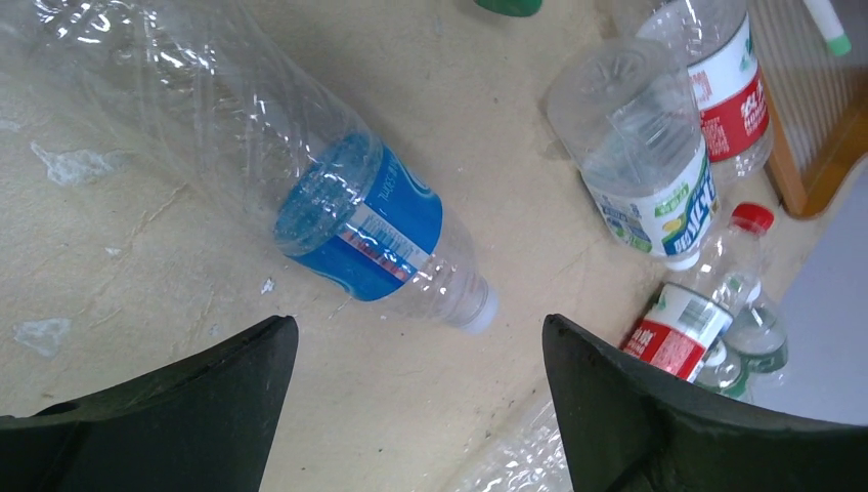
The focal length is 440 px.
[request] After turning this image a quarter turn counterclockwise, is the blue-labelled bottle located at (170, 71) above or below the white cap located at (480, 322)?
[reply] below
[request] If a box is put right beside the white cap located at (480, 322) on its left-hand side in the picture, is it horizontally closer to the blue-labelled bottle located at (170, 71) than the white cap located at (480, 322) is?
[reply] yes
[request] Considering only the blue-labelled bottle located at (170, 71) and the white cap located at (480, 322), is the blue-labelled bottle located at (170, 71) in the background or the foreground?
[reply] the foreground
